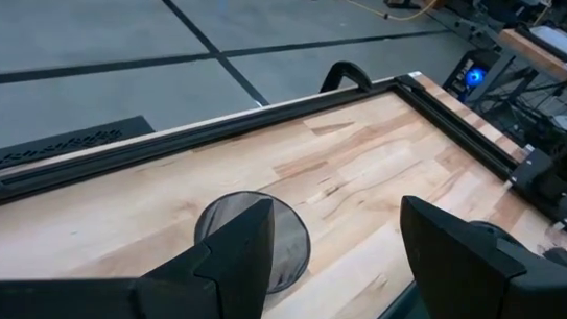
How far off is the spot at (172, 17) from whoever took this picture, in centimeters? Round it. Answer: 254 centimeters
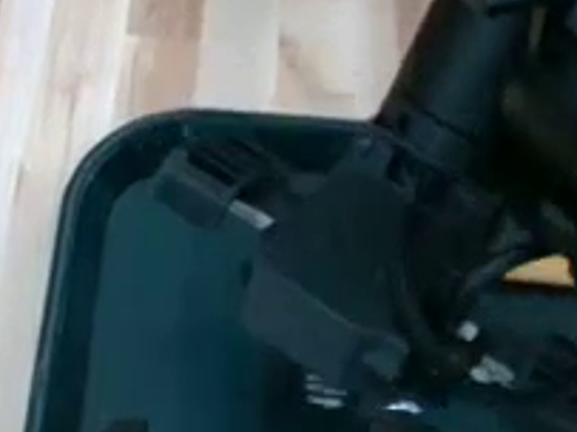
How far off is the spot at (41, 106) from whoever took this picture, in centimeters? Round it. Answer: 50 centimeters
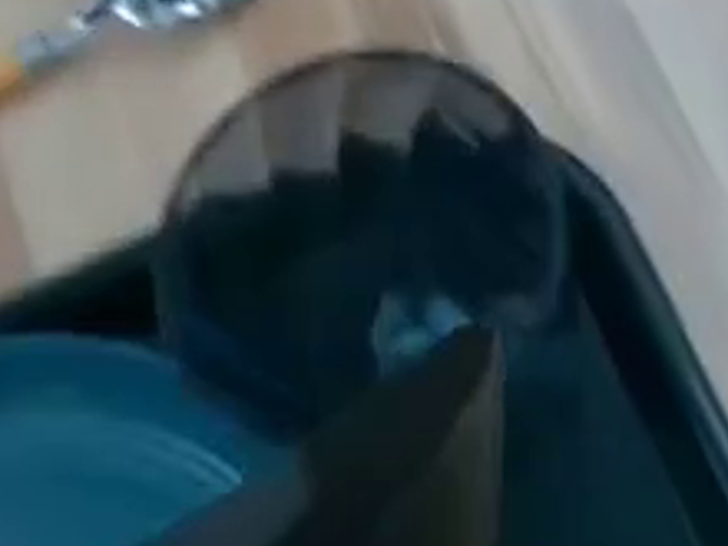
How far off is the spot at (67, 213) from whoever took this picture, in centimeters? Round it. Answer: 40 centimeters
